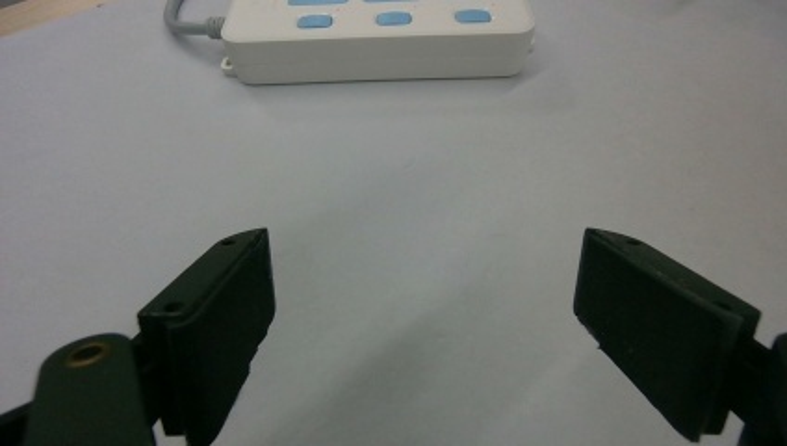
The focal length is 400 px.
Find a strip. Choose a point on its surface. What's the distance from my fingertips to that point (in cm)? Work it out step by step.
Where the fingertips would meet: at (427, 250), depth ≈ 11.4 cm
Strip: at (372, 41), depth ≈ 20.8 cm
Ahead = object depth − fingertip depth = 20.8 − 11.4 = 9.4 cm
Right of the fingertips ≈ -2.1 cm
Down from the fingertips ≈ -10.2 cm
Distance = √(ahead² + right² + down²) = √(9.4² + (-2.1)² + (-10.2)²) = 14.0 cm
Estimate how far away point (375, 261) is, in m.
0.169
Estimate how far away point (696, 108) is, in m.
0.215
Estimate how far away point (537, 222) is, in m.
0.178
